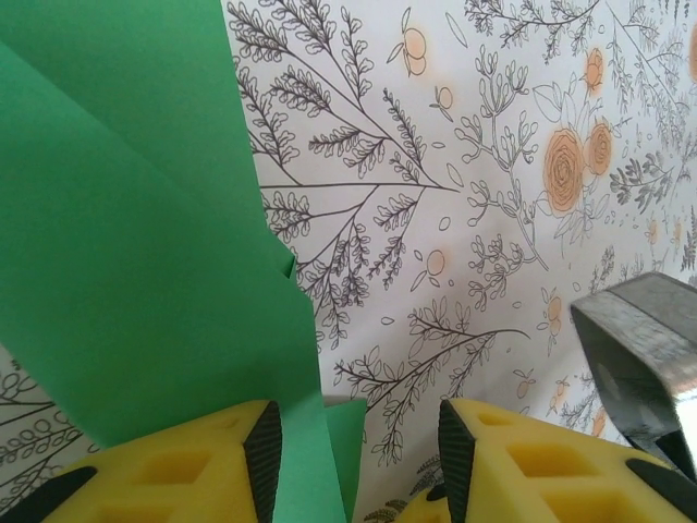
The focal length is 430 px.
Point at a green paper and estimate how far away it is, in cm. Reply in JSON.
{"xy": [148, 311], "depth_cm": 7.6}
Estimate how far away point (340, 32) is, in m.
0.112
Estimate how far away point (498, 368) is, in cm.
17.9
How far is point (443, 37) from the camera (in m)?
0.137
